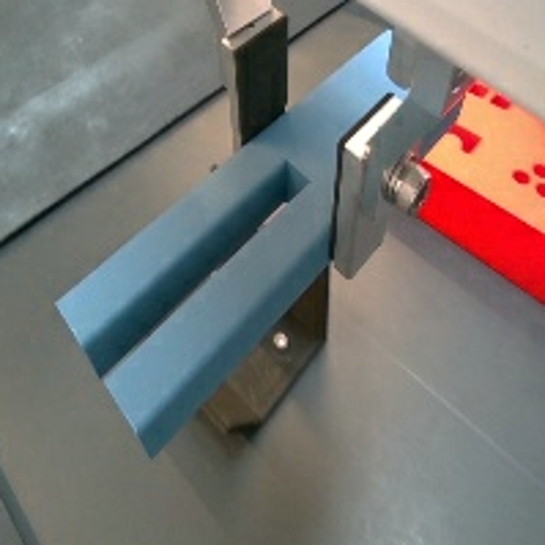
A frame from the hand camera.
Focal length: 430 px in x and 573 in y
From the viewpoint of this photo, the spot at pixel (384, 113) is 115 millimeters away.
From the look of it, the spot at pixel (302, 384) is 327 millimeters from the camera.
The camera is separated from the spot at pixel (234, 340) by 122 millimeters.
Comparing the spot at pixel (324, 340) and the spot at pixel (464, 461), the smaller distance from the camera belongs to the spot at pixel (464, 461).
